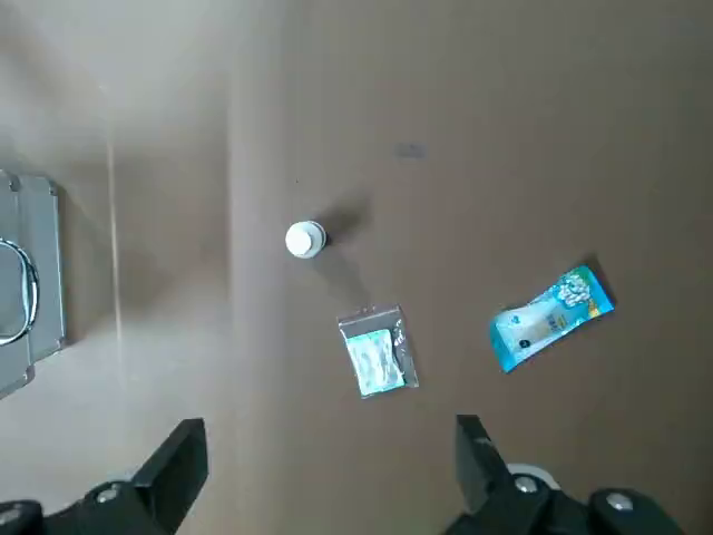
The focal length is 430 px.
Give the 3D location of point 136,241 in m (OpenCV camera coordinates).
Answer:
(-0.316, -0.040, 0.612)

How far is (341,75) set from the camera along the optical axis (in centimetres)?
57.4

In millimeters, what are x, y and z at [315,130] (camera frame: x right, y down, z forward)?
(-57, -188, 585)

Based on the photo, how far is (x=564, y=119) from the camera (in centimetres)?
57.3

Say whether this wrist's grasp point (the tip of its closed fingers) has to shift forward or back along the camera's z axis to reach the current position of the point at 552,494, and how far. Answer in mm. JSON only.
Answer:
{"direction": "back", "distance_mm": 62}

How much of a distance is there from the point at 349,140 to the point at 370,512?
0.552 metres

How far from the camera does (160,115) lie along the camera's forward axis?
1.929 feet

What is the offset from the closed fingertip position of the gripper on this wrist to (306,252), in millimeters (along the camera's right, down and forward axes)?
(-52, -75, 361)

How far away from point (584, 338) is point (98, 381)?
71.6cm

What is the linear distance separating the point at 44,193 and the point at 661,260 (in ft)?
2.787

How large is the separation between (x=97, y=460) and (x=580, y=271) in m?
0.768

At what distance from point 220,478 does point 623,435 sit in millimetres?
607

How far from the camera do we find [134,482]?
0.345 ft

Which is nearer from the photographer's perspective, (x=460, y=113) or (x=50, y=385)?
(x=460, y=113)

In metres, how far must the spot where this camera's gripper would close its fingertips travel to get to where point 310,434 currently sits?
0.528

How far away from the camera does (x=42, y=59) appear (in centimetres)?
58.3

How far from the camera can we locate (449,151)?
1.913ft

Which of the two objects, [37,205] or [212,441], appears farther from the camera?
[212,441]

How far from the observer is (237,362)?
63.2 centimetres

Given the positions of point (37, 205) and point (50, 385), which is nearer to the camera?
point (37, 205)

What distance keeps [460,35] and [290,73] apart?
23.0cm

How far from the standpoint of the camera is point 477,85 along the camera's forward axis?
571mm

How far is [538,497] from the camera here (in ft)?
0.300

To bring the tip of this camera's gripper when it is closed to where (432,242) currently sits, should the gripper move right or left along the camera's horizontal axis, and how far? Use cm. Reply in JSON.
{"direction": "right", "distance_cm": 11.2}

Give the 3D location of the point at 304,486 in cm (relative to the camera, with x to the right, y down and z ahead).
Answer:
(-8.1, 33.1, 65.5)
